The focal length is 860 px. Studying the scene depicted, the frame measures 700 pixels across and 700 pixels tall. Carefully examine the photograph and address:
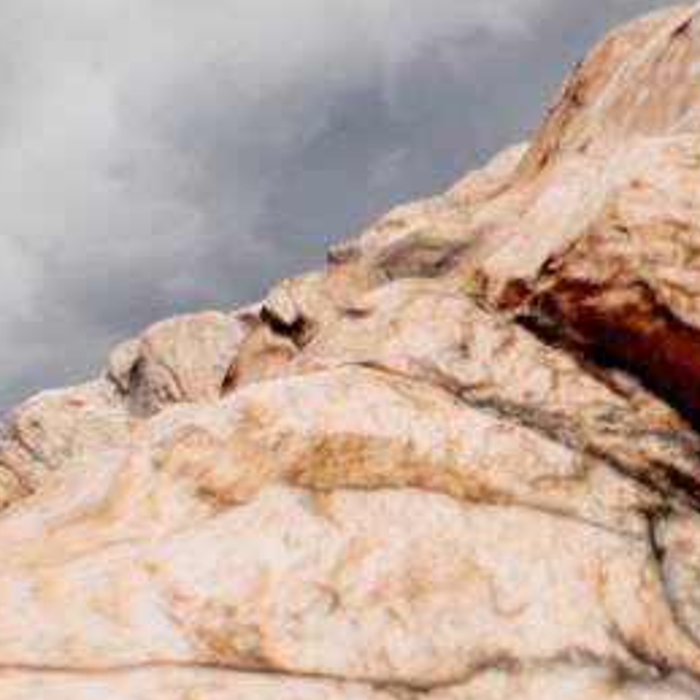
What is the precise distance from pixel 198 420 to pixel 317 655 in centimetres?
369

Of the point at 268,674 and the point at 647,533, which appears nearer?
the point at 268,674

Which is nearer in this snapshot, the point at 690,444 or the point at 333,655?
the point at 333,655

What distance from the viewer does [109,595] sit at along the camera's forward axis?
8.72m

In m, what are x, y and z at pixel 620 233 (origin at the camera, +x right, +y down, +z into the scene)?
(4.29, -1.79, 13.66)

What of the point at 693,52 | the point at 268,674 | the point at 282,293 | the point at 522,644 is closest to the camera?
the point at 268,674

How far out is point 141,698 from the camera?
692 cm

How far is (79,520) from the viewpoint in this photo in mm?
9968

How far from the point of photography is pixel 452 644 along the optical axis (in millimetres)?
8824

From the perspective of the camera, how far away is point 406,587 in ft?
30.8

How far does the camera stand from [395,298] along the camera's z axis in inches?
624

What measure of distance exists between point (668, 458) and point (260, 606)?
23.6 ft

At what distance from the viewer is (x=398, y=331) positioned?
14931 mm

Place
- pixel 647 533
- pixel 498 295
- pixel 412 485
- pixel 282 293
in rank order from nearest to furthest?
pixel 412 485, pixel 647 533, pixel 498 295, pixel 282 293

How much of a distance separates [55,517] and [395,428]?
4.35m

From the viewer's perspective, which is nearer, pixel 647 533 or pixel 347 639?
pixel 347 639

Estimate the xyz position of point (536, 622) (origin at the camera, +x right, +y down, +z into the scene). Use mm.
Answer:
(2079, 3060, 9338)

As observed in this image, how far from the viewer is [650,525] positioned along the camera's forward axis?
11.7 metres

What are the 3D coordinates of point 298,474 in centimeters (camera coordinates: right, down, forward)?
(-62, 157, 1059)

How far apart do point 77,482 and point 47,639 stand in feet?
9.34

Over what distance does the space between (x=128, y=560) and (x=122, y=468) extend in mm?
1462

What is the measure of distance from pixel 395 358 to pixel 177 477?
4749mm

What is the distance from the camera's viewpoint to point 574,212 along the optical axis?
15030 millimetres
